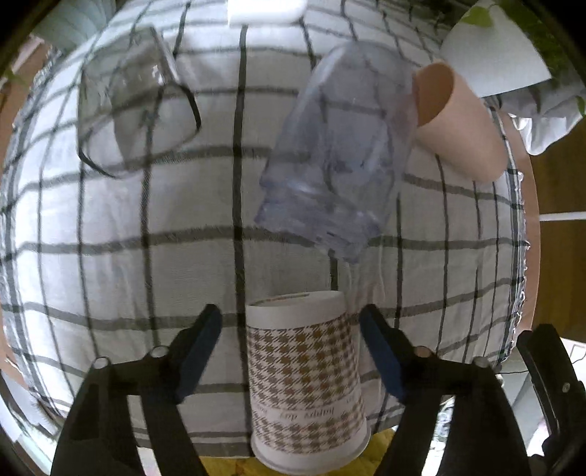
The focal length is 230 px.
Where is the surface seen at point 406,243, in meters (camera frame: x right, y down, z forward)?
(0.087, -0.004, 0.152)

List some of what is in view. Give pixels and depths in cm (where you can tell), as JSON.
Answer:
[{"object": "clear bluish plastic cup", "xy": [337, 161]}, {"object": "pink paper cup", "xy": [462, 121], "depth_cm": 9.9}, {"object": "houndstooth paper cup", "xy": [306, 381], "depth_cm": 8.4}]

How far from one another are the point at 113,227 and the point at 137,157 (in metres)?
0.049

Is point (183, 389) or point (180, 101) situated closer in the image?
point (183, 389)

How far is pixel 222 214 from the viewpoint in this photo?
12.8 cm

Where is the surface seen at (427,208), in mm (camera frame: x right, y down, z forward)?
(112, -33, 157)

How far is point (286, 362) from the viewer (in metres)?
0.087

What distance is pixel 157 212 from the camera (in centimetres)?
12.0

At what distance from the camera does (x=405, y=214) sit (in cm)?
15.2

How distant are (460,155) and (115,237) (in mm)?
256

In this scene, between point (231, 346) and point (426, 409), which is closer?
point (426, 409)

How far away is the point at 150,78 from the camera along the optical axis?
110mm

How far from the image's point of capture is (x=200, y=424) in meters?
0.125

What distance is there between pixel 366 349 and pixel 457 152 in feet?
0.550

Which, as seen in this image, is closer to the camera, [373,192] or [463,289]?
[373,192]

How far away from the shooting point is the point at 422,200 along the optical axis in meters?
0.155

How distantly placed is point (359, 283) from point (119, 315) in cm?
16.5

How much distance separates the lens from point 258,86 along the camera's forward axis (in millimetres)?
129
